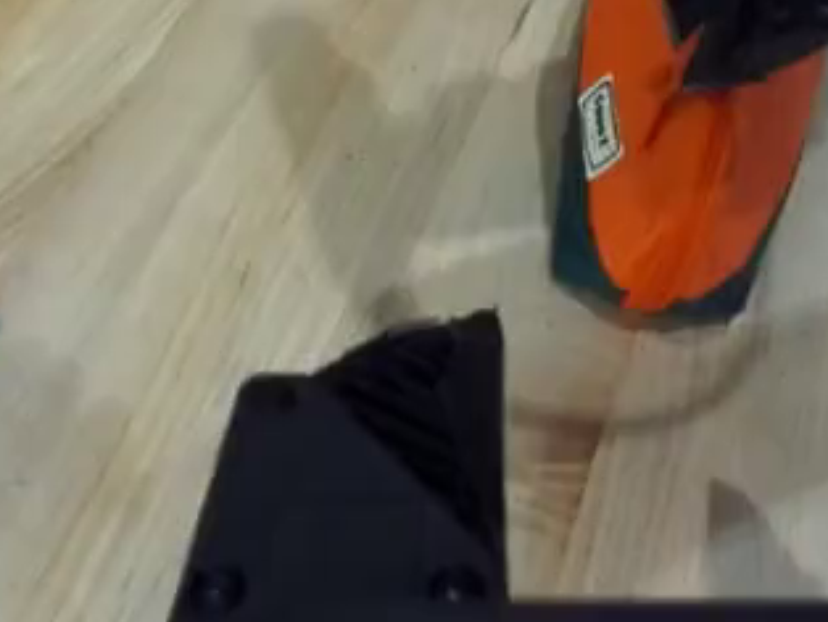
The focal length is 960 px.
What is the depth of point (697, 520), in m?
0.336
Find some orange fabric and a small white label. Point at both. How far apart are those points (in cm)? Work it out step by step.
Orange fabric: pixel (686, 201), depth ≈ 31.9 cm
Small white label: pixel (605, 148), depth ≈ 35.7 cm
Offset in the image plane ≈ 3.2 cm
Depth offset = 35.7 - 31.9 = 3.8 cm
Straight-line distance = √(offset in the image plane² + depth offset²) = √(3.2² + 3.8²) = 5.0 cm
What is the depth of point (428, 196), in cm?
38.7
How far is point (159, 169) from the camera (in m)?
0.380
